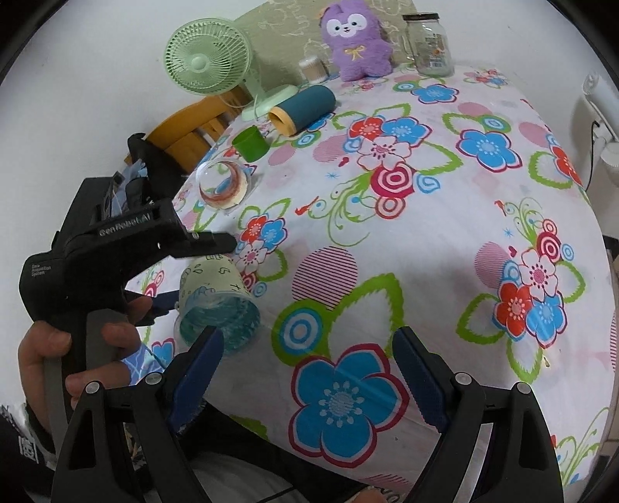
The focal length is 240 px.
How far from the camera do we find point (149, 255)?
0.131 meters

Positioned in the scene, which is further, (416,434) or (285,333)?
(285,333)

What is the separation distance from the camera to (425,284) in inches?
6.33

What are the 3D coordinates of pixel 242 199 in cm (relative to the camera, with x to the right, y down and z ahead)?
(-9.3, -9.3, 32.3)

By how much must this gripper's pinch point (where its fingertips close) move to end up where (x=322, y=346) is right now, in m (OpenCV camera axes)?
(0.010, 0.025, 0.043)

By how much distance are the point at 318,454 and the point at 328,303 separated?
0.120 meters

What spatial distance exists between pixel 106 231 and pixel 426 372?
0.173 meters

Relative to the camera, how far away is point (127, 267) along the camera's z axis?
0.418 ft

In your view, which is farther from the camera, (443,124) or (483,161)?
(443,124)

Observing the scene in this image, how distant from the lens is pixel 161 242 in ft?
0.418

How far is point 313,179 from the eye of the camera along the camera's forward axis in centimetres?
27.4

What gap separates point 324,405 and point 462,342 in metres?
0.105

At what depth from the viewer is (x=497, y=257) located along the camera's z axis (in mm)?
141

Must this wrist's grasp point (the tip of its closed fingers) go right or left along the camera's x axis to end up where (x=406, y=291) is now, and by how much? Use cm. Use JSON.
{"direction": "right", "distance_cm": 7.1}

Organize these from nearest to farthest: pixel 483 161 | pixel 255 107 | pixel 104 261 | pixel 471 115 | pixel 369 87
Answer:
pixel 104 261, pixel 483 161, pixel 471 115, pixel 369 87, pixel 255 107

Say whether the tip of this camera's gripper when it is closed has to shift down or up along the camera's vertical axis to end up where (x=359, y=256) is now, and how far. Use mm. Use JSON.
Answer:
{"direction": "up", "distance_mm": 43}

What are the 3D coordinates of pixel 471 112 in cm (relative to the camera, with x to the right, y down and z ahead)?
(22.8, -21.2, 22.2)

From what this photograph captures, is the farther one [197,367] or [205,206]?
[205,206]

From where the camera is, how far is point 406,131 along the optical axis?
252 mm

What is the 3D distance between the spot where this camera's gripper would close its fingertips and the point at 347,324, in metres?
0.053

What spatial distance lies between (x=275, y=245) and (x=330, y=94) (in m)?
0.291

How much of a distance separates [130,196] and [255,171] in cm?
96.0

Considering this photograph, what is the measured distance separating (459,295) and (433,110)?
0.907 ft

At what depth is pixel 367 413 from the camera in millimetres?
134

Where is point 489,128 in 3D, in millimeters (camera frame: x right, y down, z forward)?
(230, -173, 198)

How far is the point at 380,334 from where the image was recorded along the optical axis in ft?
0.521

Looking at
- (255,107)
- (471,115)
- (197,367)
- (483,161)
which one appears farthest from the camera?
(255,107)
